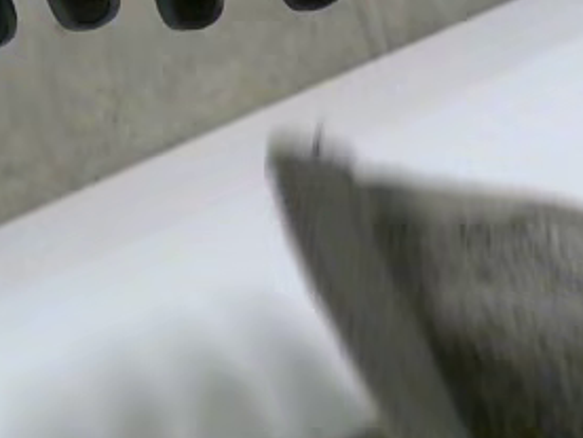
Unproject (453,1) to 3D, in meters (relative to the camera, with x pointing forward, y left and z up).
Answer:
(0.630, -0.123, 0.164)

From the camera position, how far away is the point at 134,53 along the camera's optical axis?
553mm

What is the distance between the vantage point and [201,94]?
0.574m

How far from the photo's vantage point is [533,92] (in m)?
0.450

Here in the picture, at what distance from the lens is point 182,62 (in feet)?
1.855

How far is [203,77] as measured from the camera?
573 millimetres

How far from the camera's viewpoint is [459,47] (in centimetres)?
55.6

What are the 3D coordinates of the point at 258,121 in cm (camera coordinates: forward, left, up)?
(56.1, 2.1, 6.4)

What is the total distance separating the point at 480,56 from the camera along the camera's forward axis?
523 mm

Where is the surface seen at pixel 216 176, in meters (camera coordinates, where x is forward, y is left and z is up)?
(0.487, 0.043, 0.024)

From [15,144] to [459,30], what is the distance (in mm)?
313

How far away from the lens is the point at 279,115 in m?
0.561

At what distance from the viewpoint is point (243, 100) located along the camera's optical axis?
58.5cm
